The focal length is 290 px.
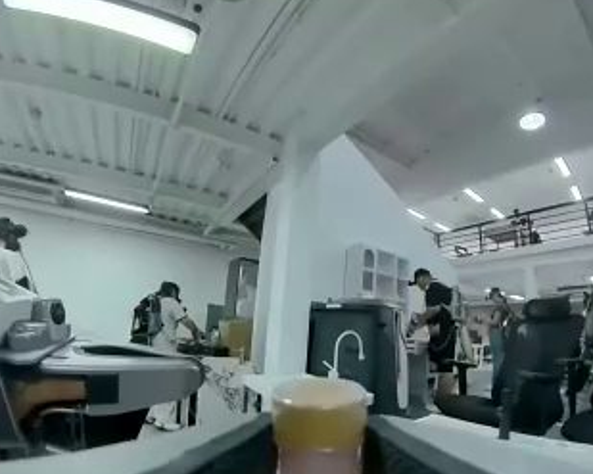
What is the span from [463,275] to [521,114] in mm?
3876

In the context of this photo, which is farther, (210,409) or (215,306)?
(215,306)

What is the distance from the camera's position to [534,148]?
5.691m

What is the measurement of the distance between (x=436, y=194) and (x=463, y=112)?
263.3 centimetres

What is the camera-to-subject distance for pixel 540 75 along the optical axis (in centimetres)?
412.0

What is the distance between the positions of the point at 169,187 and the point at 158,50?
2.254 m

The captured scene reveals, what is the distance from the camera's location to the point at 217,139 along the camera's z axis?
258.3 centimetres

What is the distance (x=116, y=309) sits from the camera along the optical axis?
4382 mm

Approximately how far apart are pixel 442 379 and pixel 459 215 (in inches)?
305.31

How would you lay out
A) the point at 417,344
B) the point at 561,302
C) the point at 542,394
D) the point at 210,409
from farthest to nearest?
the point at 417,344 > the point at 210,409 > the point at 561,302 > the point at 542,394

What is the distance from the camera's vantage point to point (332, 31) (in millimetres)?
1688

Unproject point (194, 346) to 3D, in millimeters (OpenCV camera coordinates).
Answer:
(-1040, 1086, 2723)

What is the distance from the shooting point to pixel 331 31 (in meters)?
1.689

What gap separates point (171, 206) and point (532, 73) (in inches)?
271.13

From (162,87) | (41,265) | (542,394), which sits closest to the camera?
(542,394)

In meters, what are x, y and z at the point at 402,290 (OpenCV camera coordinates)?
(1.450, 0.720, 3.781)

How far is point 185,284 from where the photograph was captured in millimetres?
5057

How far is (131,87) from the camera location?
221.3 cm

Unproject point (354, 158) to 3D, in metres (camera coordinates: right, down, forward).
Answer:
(0.809, -1.130, 4.072)

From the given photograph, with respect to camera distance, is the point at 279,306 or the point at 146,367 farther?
the point at 279,306

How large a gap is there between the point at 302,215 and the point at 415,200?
268.28 inches

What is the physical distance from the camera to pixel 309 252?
7.460 feet

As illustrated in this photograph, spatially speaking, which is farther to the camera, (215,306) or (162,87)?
(215,306)
